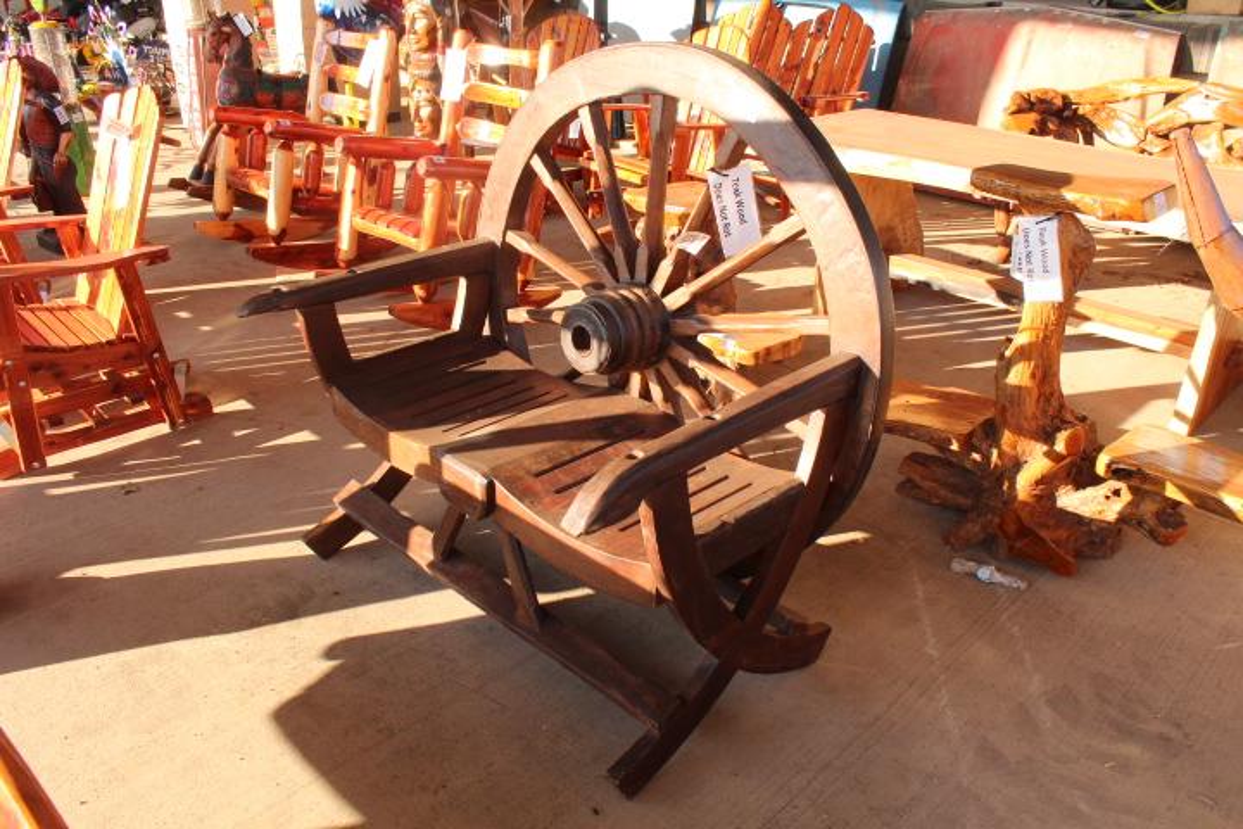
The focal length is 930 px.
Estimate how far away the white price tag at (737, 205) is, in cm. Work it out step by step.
Endpoints: (728, 169), (745, 251)
Actual size ≈ 18.8 cm
Apparent size = √((745 − 728)² + (251 − 169)²) = 84 px
Depth = focal length × actual size ÷ apparent size = 930 × 18.8 ÷ 84 = 208.1 cm
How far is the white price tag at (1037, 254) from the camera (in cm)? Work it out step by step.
Endpoints: (1032, 216), (1039, 302)
Actual size ≈ 21.5 cm
Apparent size = √((1039 − 1032)² + (302 − 216)²) = 86 px
Depth = focal length × actual size ÷ apparent size = 930 × 21.5 ÷ 86 = 232.5 cm
